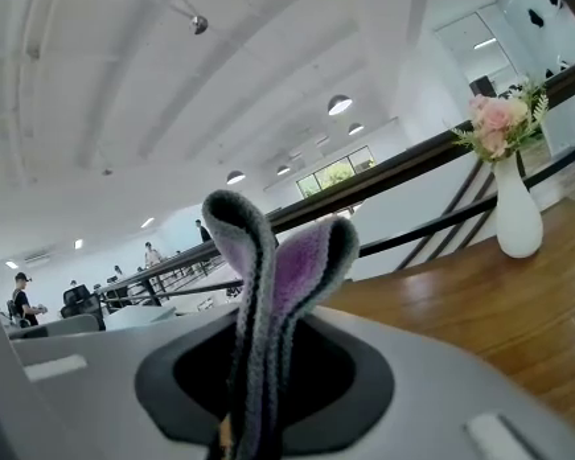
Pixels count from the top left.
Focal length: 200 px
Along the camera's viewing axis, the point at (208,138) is 5.030 meters out.
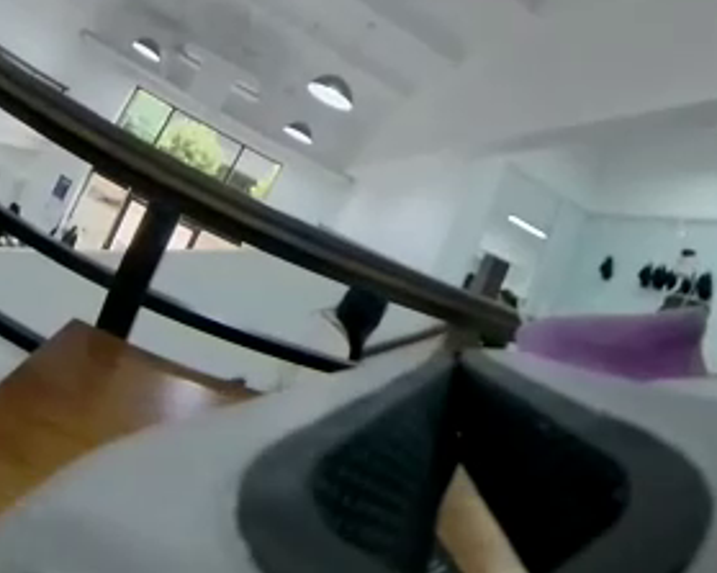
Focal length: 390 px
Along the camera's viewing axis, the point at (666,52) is 1.645 meters out.
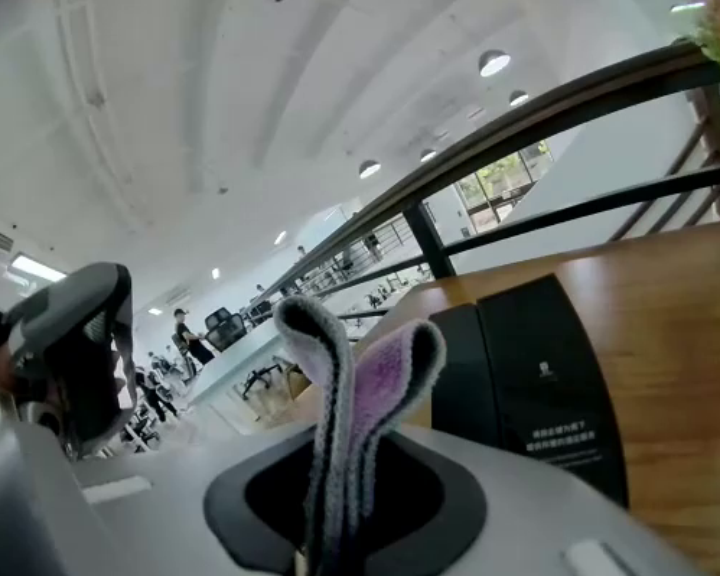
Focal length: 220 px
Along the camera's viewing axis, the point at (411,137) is 5.667 meters out.
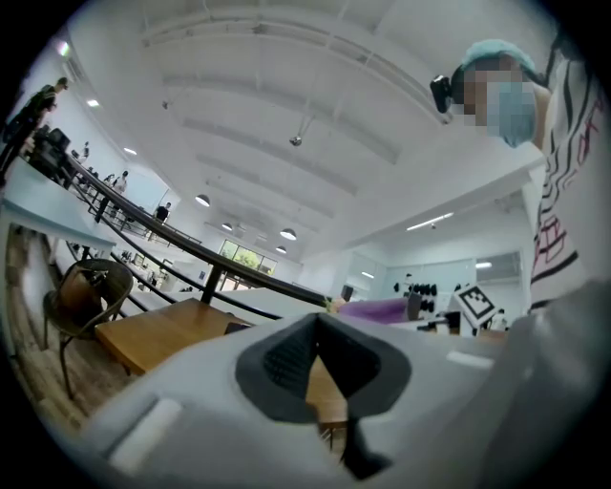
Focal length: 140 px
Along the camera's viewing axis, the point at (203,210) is 5.740 meters out.
